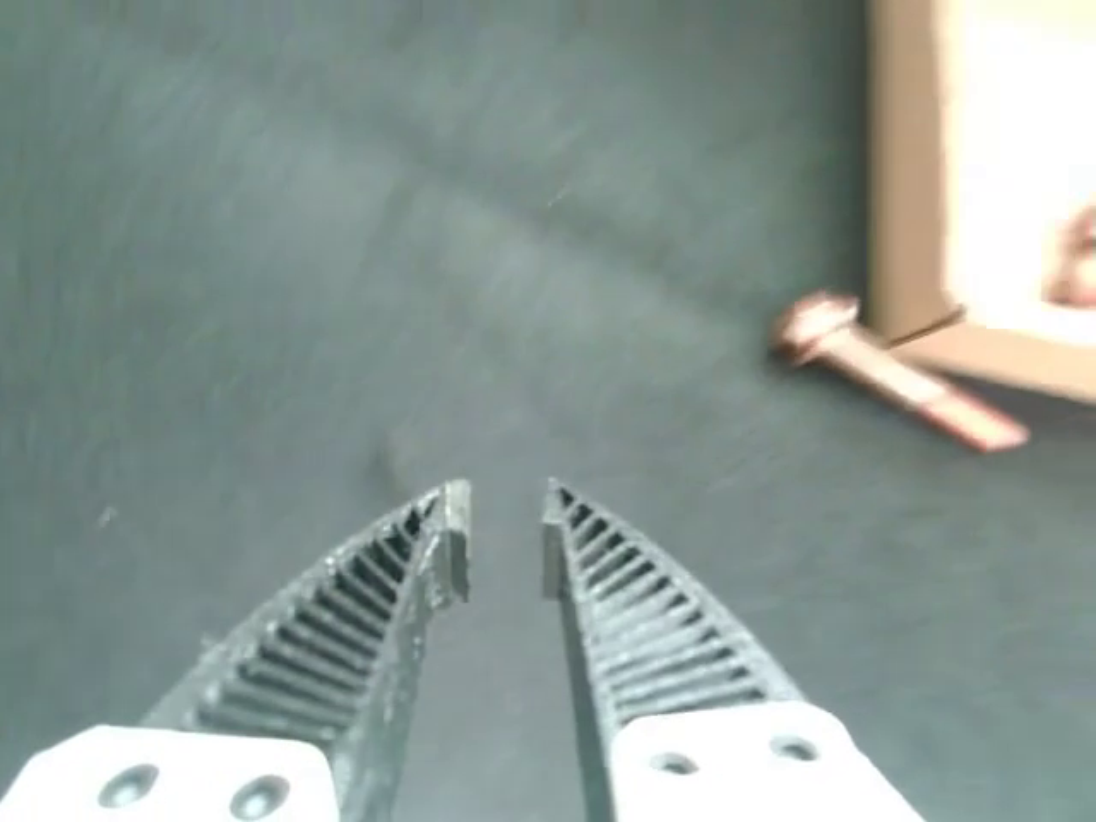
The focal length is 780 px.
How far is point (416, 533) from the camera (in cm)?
11.7
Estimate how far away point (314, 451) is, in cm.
19.7
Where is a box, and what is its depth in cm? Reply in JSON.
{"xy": [983, 110], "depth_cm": 26.4}
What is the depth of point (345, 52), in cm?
22.8
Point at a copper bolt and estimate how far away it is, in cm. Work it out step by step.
Position in the image: (816, 329)
Edges: (785, 312), (1023, 424)
Size in pixels = sqrt((1023 - 785)^2 + (424 - 312)^2) = 263 px
Real size ≈ 8.2 cm
Depth = focal length * real size / size in pixels = 780 * 8.2 / 263 = 24.3 cm
